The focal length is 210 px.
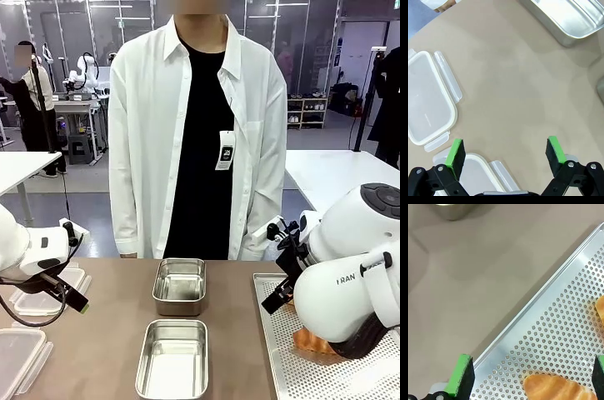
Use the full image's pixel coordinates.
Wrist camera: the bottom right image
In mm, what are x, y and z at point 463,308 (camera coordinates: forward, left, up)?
(261, 52, -8)

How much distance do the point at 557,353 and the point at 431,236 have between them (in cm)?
22.4

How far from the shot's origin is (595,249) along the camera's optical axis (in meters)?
0.284

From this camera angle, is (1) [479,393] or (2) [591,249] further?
(2) [591,249]

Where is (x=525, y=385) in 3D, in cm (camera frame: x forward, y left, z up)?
(23.6, -2.1, -9.7)

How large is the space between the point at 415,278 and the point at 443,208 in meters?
0.095

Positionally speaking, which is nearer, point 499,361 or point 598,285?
point 499,361

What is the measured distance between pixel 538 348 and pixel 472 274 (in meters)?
0.124

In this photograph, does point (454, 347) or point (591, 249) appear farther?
point (591, 249)

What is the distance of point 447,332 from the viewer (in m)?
0.255

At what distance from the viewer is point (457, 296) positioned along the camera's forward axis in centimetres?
26.2

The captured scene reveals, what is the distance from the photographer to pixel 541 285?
27.3cm

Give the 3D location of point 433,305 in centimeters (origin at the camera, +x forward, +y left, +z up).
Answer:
(25.7, 9.1, -0.5)

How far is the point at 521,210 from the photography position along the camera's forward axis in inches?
11.14

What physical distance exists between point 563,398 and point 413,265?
24.5 cm

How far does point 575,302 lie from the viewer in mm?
273

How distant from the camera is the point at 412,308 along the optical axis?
0.255 m

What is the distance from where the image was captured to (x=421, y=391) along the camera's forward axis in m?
0.243

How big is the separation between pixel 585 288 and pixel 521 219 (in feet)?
0.428

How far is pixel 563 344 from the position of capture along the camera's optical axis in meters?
0.265
